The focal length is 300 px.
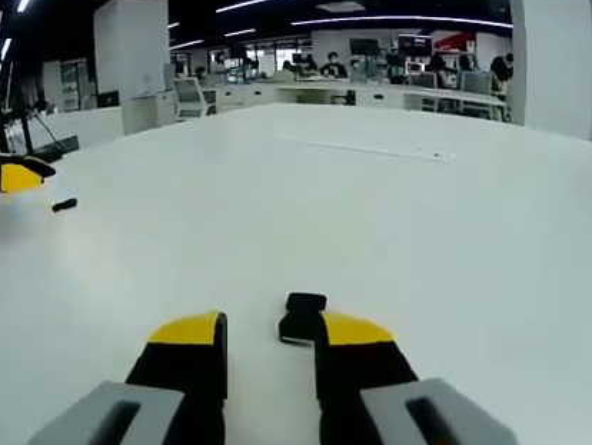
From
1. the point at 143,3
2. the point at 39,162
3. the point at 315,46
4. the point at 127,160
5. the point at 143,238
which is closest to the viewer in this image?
the point at 143,238

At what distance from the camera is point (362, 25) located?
4724 millimetres

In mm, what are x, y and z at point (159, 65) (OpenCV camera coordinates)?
(-2416, -2761, 4428)

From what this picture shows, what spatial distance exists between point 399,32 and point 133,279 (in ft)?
19.742

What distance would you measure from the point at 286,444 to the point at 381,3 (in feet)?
20.263

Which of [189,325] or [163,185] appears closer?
[189,325]

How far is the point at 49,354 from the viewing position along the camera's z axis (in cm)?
11.1

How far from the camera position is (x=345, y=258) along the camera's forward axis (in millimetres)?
202

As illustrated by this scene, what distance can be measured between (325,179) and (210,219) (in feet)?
0.460

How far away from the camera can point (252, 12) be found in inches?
186.75

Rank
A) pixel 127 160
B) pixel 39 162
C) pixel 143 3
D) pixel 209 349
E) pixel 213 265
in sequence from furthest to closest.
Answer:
pixel 143 3
pixel 127 160
pixel 39 162
pixel 213 265
pixel 209 349

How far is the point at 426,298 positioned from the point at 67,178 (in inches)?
19.92

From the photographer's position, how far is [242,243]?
0.727ft

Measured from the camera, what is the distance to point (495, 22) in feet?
11.962

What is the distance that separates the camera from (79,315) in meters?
0.141

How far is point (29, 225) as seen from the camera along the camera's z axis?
23.7 centimetres

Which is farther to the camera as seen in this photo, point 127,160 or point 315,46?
point 315,46

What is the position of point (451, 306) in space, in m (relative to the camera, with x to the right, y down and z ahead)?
(0.089, 0.050, 0.152)

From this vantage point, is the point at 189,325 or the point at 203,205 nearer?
the point at 189,325

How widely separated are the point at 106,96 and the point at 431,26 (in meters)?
5.990

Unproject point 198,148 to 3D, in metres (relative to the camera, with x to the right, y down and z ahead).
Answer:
(-0.172, -0.129, 0.500)

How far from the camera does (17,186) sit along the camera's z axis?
0.212m

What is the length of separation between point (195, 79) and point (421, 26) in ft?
13.987
